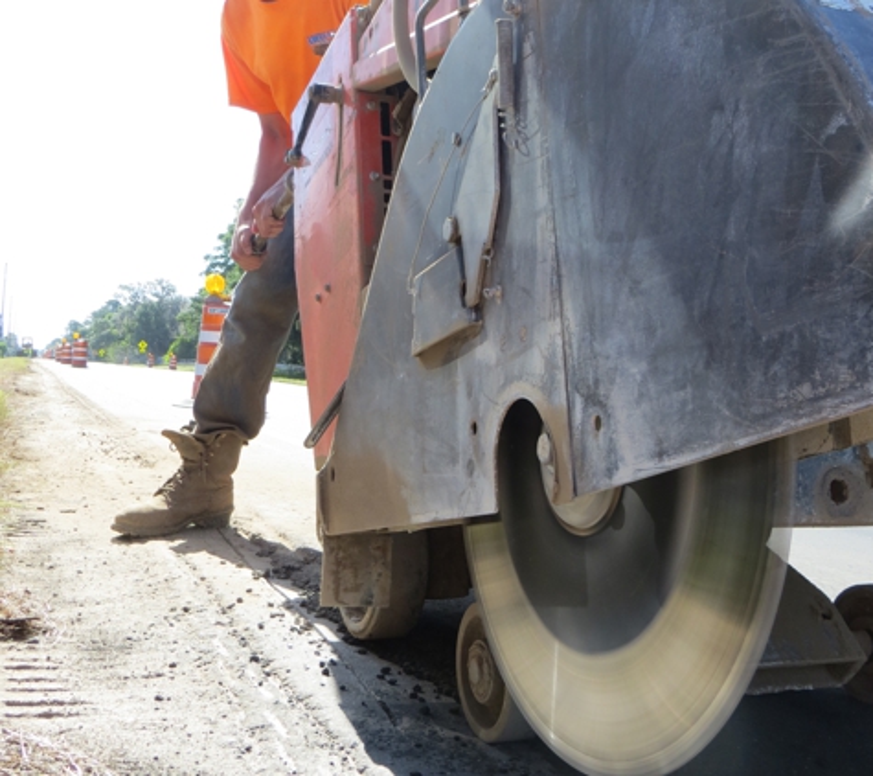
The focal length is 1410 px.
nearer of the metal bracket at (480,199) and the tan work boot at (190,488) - The metal bracket
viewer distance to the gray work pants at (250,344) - 386.9 centimetres
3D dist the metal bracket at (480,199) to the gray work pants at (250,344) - 174.2 centimetres
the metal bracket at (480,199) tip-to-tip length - 34.4 centimetres
